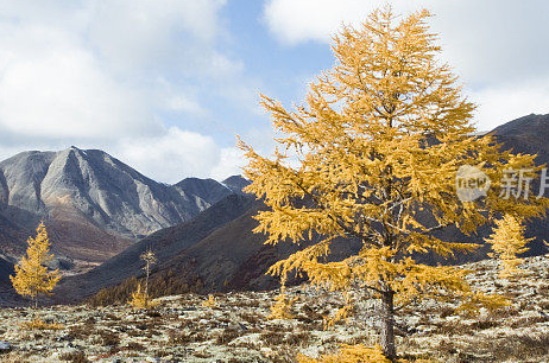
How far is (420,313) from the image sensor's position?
23226mm

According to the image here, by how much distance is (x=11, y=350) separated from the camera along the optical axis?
16.8m

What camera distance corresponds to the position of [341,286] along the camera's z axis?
13017 mm

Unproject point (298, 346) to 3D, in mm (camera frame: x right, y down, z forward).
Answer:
(963, 6868, 17544)

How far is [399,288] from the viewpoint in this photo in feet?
40.9

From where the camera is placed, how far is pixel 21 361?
1523cm

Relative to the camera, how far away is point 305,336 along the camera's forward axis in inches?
755

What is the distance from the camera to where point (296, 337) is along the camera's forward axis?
1895cm

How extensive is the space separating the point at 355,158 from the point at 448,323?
1202 centimetres

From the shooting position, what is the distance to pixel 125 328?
22.2 meters

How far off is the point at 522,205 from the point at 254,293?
2890 centimetres

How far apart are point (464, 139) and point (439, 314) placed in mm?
13048

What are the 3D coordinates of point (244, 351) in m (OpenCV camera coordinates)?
(-1.26, 6.89, 16.94)

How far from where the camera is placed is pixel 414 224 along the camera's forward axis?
1264cm

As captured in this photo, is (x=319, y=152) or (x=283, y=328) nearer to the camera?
(x=319, y=152)

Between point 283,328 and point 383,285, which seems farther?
point 283,328

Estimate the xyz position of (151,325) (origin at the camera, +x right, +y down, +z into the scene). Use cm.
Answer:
(-685, 801, 2289)

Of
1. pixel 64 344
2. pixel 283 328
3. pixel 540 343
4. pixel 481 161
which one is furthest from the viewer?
pixel 283 328

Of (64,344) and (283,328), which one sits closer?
(64,344)

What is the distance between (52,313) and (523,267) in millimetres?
39500

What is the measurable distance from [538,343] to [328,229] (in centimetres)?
866

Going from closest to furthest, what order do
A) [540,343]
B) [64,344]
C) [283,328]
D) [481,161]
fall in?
[481,161] → [540,343] → [64,344] → [283,328]

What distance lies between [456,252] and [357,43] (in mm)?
7377
